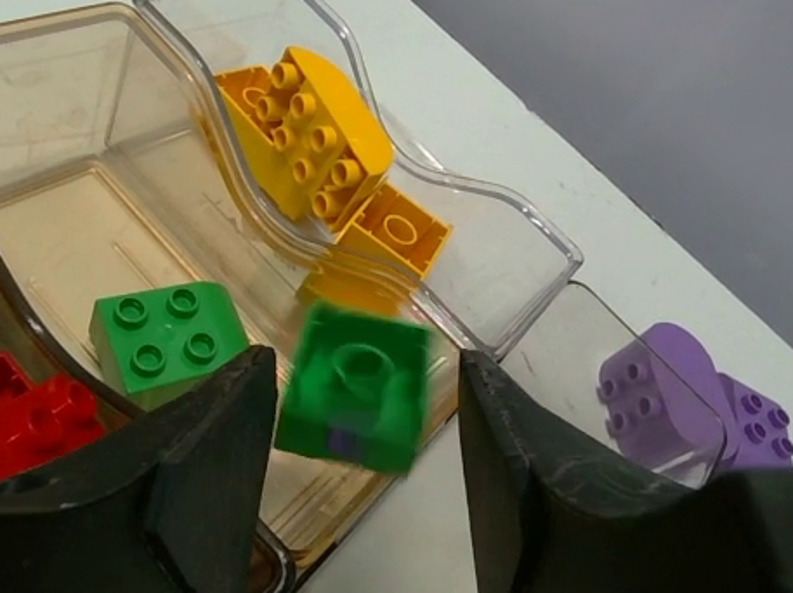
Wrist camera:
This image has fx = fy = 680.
Which is farther from the fingertips of the gripper in this image, the green brick seen at 353,384 or the yellow bricks seen at 306,127?
[A] the yellow bricks [B] the green brick
A

Could you check if the containers seen at 54,42 is to the left or right of the green brick seen at 353,384 in this image?
[A] left [B] right
A

would the gripper's fingertips end up short of the containers seen at 54,42 after going 20 cm forward?
[A] No [B] Yes
A

